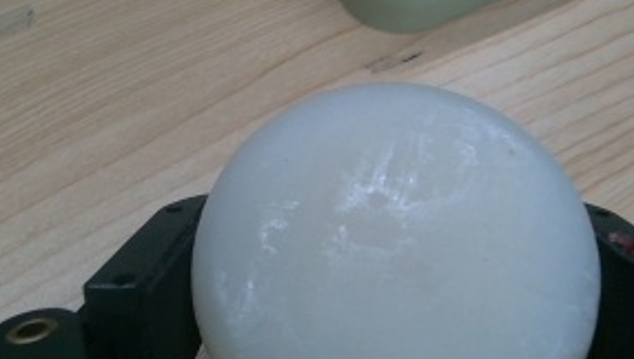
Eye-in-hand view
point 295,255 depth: 69 millimetres
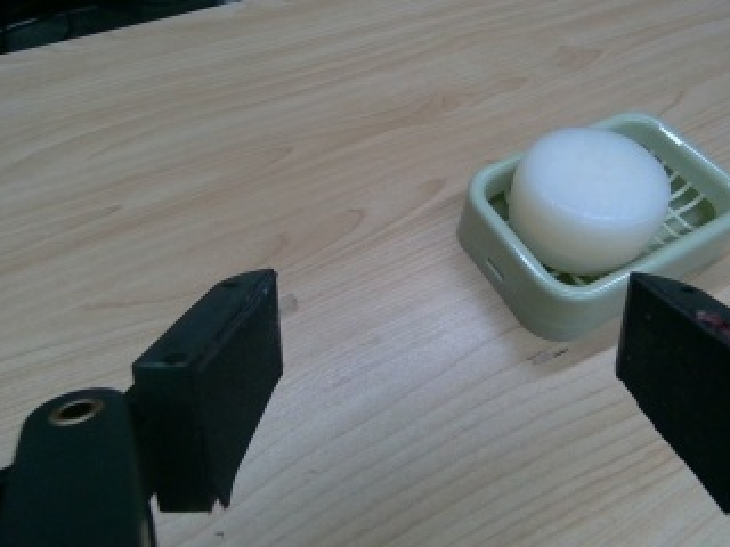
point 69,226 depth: 268 millimetres
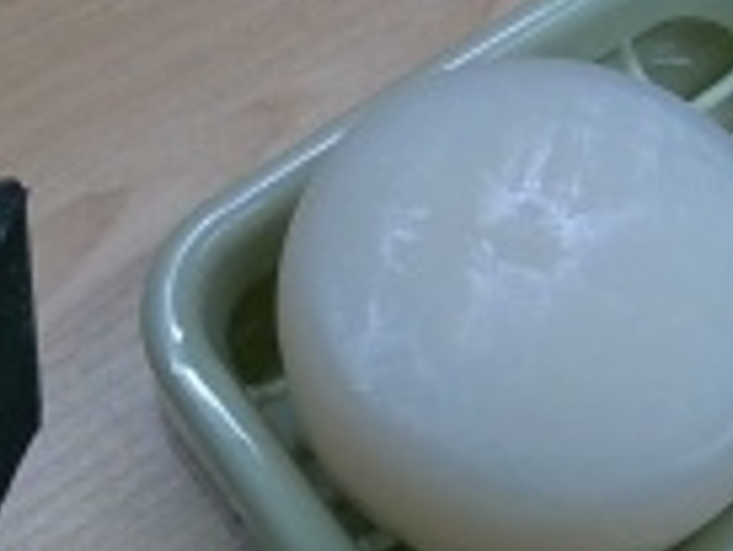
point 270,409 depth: 162 millimetres
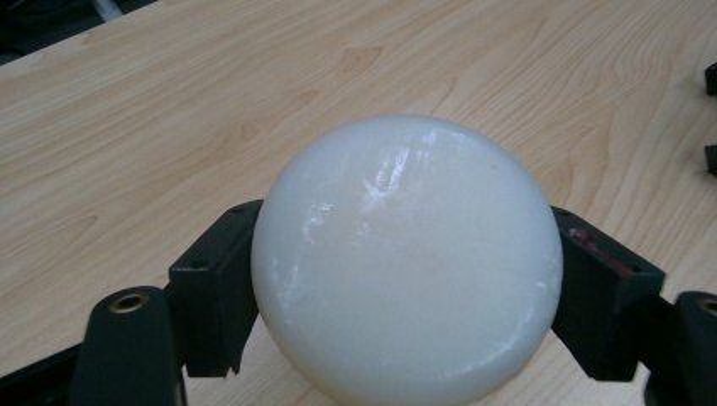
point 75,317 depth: 190 millimetres
